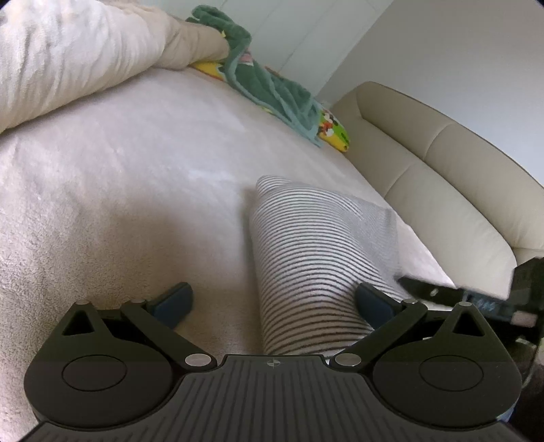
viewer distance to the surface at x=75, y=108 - 20 cm.
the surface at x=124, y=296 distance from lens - 12 cm.
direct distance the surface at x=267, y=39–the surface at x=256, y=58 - 20 cm.
